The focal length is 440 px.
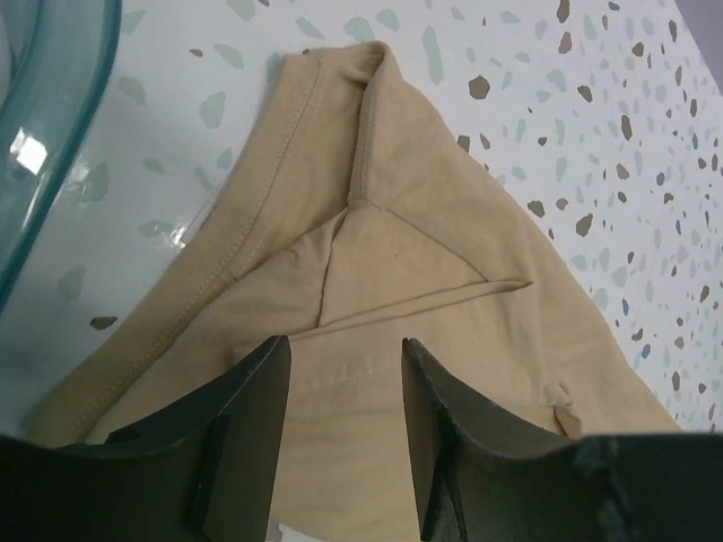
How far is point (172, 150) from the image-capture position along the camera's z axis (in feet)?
0.589

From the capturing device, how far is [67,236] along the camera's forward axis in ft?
0.528

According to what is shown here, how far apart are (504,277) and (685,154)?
0.300 m

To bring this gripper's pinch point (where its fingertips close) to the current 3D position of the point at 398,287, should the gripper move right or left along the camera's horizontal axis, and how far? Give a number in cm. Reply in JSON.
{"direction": "right", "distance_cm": 2.4}

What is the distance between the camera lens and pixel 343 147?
0.725 ft

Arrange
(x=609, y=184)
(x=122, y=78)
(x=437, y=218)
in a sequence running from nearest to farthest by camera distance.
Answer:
(x=122, y=78)
(x=437, y=218)
(x=609, y=184)

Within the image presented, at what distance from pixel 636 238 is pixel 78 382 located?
1.338 feet

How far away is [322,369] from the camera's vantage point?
209mm

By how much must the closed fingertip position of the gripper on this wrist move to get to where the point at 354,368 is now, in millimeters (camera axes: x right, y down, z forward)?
(1, 22, 69)

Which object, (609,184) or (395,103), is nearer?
(395,103)

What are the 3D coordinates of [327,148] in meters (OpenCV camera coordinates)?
(-0.021, -0.062, 0.216)

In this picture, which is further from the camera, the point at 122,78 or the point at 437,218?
the point at 437,218

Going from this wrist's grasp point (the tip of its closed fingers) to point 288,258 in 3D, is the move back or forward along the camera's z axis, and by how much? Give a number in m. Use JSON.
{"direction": "forward", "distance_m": 0.057}

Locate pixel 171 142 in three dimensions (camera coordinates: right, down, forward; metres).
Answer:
(-0.081, -0.054, 0.179)

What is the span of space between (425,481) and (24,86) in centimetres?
12.0

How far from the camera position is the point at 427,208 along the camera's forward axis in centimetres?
22.8

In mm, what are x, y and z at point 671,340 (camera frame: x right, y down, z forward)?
(290, 63, 418)

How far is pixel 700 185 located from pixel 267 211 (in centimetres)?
45.7

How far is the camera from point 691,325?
44.1 cm

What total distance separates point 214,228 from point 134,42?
0.078m

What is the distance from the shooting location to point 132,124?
171 mm

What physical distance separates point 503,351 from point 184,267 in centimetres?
18.4

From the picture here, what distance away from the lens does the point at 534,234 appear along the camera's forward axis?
0.875 ft

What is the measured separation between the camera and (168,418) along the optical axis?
82mm

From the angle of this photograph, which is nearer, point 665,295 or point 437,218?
point 437,218

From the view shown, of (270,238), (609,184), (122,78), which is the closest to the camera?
(122,78)

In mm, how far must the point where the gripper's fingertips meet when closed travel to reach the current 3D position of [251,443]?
57
